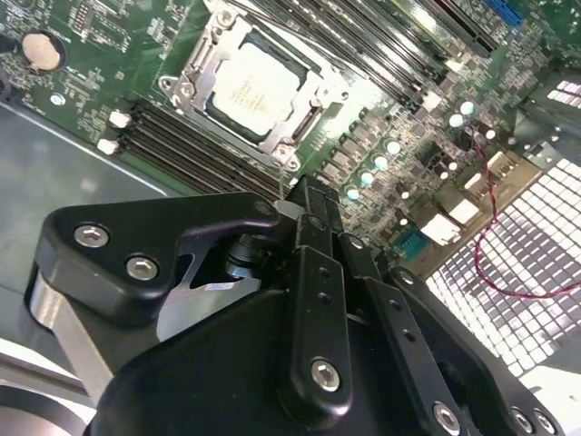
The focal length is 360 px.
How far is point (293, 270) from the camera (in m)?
0.095
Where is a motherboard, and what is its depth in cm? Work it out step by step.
Location: (372, 97)
Endpoints: (69, 131), (559, 131)
Span in the image = 559 - 69 = 490 px
Real span ≈ 31.0 cm
Distance = focal length * real span / span in the image = 360 * 31.0 / 490 = 22.8 cm
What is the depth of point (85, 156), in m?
0.234
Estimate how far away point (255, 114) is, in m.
0.223
